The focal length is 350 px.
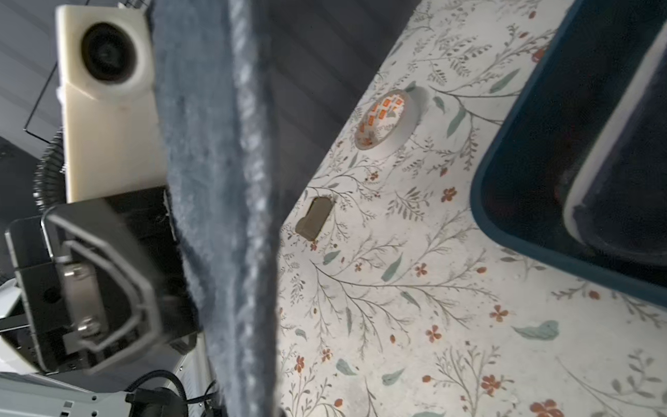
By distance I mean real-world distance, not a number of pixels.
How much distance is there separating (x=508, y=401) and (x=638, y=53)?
0.806ft

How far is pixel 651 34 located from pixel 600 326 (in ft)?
0.65

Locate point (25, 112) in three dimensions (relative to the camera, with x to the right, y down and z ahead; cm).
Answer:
(-48.5, -14.3, 47.2)

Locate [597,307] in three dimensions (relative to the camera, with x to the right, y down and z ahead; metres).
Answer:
(0.161, 0.059, 0.254)

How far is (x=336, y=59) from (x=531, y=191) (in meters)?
0.49

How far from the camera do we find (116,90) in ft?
0.42

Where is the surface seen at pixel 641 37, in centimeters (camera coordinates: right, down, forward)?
(21.2, -11.2, 30.4)

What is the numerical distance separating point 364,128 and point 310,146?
0.19 metres

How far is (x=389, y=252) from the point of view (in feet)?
1.33

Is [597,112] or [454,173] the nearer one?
[597,112]

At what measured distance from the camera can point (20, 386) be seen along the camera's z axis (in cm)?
30.2

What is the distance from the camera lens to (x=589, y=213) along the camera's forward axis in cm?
22.8

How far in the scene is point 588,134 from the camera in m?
0.29

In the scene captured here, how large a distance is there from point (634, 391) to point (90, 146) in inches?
11.83

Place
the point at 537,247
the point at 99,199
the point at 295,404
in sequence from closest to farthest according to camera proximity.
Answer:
the point at 99,199, the point at 537,247, the point at 295,404

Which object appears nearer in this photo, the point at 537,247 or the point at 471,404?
the point at 537,247

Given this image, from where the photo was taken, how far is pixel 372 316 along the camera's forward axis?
0.38 m

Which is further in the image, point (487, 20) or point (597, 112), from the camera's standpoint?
point (487, 20)

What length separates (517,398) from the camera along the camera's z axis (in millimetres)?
256

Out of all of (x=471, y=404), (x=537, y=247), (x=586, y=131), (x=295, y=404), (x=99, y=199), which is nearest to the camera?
(x=99, y=199)

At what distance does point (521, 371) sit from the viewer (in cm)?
26.2

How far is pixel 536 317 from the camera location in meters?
0.27

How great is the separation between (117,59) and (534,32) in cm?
41.5
